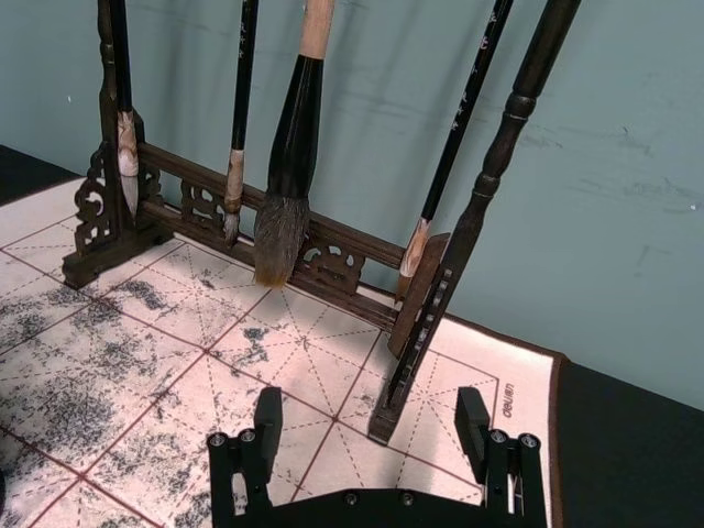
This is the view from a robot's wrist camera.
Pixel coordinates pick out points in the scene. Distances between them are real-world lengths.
measured distance pixel (x=222, y=292) to pixel (x=581, y=276)	29.2 cm
depth to pixel (x=581, y=276)	35.1 cm
camera range to pixel (x=260, y=176)	39.8 cm
pixel (x=97, y=493) depth from viewpoint	21.4 cm
more distant: pixel (x=251, y=485) or pixel (x=103, y=230)	Pixel (x=103, y=230)
pixel (x=222, y=292) depth estimate	35.2 cm
pixel (x=281, y=20) range from camera	33.0 cm
